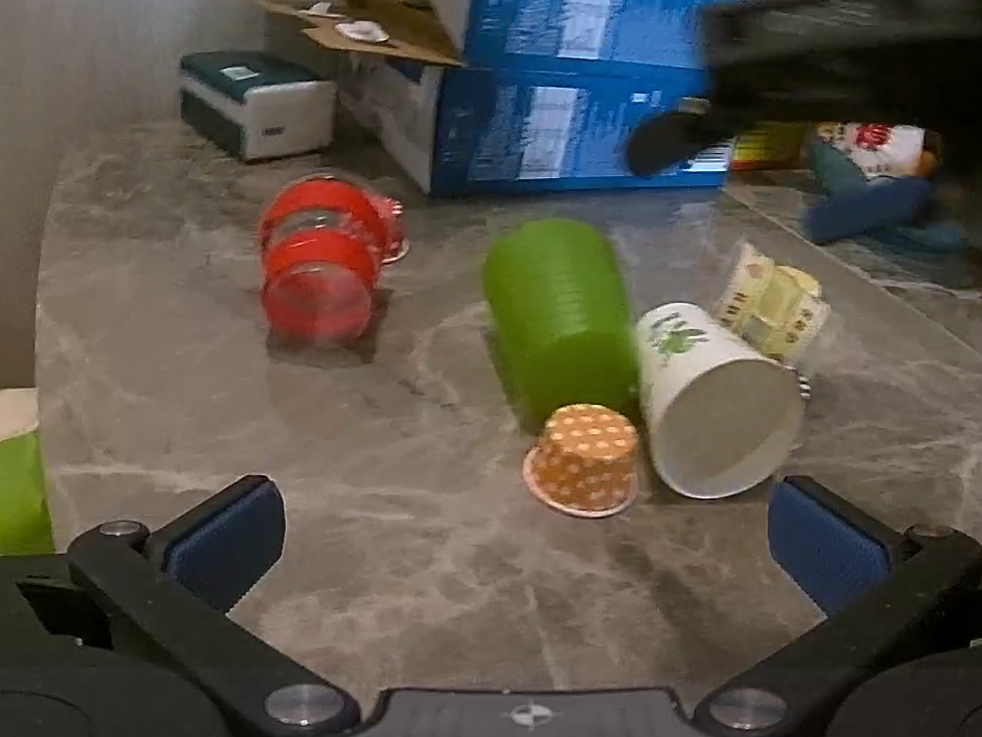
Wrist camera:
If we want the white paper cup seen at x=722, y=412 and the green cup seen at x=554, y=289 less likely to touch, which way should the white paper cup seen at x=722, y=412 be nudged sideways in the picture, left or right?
right
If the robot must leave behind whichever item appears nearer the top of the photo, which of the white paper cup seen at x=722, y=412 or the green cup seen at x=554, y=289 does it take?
the white paper cup
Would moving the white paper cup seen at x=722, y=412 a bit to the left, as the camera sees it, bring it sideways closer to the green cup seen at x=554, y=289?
yes
